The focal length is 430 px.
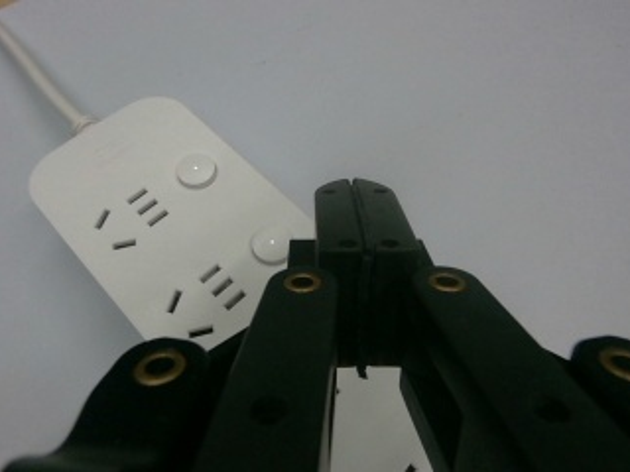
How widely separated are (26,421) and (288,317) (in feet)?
0.448

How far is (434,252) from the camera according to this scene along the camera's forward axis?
0.599 feet

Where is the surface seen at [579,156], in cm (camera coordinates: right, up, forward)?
(13.1, 3.9, 20.8)

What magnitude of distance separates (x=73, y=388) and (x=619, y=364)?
0.165 metres

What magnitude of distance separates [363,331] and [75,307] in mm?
131

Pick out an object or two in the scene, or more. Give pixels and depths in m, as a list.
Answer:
- button (268, 244): 0.149 m
- power strip (154, 240): 0.149 m

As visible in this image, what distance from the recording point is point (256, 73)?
0.229m

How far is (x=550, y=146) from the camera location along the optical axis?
21.1 centimetres

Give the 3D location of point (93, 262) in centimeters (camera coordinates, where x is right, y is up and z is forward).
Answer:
(-7.5, -0.9, 14.5)

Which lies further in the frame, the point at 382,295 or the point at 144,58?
the point at 144,58

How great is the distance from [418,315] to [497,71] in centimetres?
20.9

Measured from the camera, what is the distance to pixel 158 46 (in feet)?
0.780

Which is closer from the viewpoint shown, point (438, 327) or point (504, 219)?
point (438, 327)

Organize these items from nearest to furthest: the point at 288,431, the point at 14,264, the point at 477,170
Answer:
1. the point at 288,431
2. the point at 14,264
3. the point at 477,170

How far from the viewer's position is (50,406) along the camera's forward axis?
152mm

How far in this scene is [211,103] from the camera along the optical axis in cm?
22.0

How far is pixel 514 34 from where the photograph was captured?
249mm

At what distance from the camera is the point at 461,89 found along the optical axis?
0.227m
